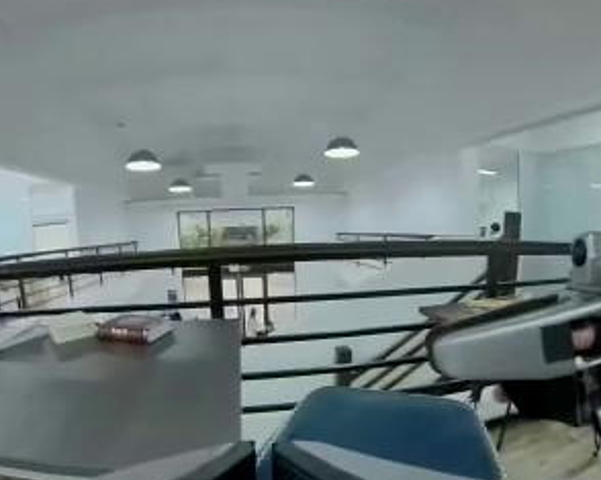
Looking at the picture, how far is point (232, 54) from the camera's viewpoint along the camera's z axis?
3579mm

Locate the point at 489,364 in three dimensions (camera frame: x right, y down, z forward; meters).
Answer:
(0.100, 0.061, 0.142)

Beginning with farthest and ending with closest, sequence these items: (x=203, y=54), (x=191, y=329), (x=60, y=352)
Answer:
(x=203, y=54)
(x=191, y=329)
(x=60, y=352)

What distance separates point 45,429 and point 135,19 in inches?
147.14

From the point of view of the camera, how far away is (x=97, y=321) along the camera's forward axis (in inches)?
35.67

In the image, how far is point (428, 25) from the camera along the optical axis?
3.223 meters

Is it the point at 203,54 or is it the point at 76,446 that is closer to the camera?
the point at 76,446

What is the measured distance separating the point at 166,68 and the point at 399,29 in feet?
9.306

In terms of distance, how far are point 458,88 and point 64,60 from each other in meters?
4.701

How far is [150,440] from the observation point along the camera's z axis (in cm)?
40.3

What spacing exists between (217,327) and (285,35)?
3580 millimetres

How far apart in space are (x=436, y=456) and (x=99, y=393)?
0.668 m

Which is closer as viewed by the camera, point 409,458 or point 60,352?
point 409,458

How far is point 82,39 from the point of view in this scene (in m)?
2.704

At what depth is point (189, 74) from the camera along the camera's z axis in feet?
12.570

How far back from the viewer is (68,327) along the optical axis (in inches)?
33.59

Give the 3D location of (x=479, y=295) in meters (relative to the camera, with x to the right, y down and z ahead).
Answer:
(0.984, 0.273, 1.582)

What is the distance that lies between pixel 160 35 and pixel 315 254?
3349 mm

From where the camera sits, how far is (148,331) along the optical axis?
84.1 centimetres

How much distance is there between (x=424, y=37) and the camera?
3.442m

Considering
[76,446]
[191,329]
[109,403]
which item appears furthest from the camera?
[191,329]

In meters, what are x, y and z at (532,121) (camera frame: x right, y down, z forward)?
(2.371, -1.277, 2.824)
